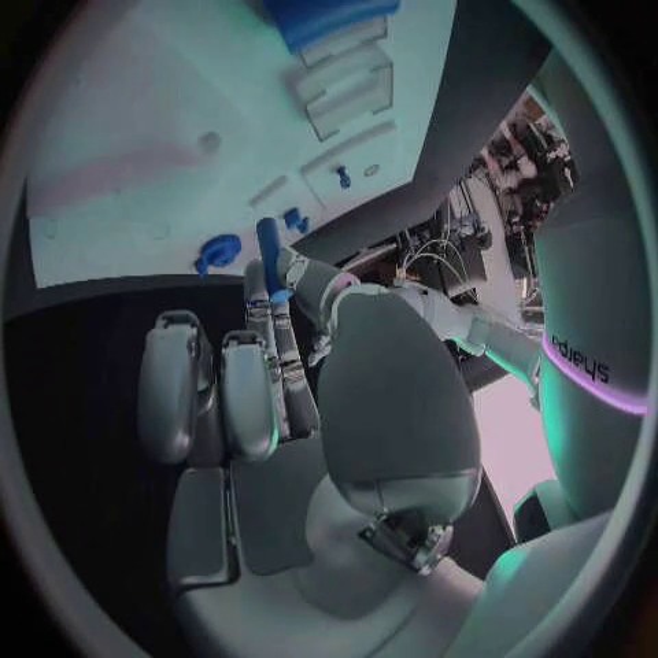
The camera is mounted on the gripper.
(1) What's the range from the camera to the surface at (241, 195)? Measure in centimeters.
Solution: 16.7
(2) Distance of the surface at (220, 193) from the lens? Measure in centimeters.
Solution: 14.8
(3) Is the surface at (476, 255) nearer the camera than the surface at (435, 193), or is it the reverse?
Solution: surface at (435, 193)
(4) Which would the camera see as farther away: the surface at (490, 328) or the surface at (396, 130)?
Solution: surface at (490, 328)
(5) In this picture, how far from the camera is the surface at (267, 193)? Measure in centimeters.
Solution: 18.3
